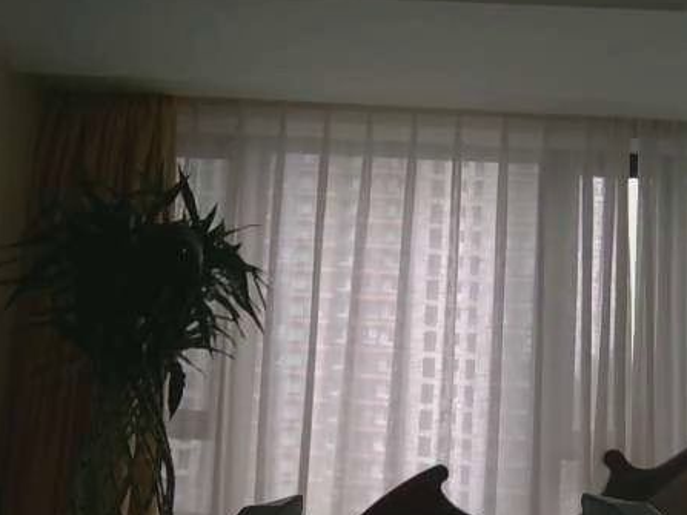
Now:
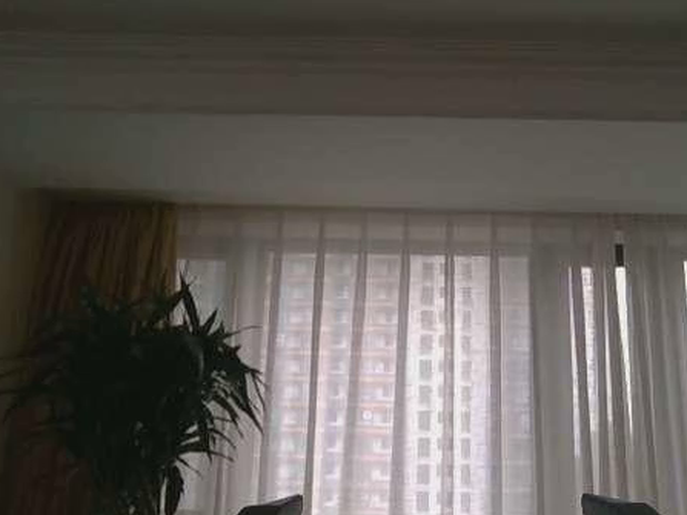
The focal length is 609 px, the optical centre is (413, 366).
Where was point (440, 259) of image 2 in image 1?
[447, 164]
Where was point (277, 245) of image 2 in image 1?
[280, 144]
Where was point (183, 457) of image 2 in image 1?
[185, 353]
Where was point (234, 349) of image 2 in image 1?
[235, 247]
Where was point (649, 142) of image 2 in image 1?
[673, 37]
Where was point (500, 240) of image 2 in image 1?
[510, 145]
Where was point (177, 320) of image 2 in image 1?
[177, 214]
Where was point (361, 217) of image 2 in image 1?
[368, 116]
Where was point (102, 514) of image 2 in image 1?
[106, 404]
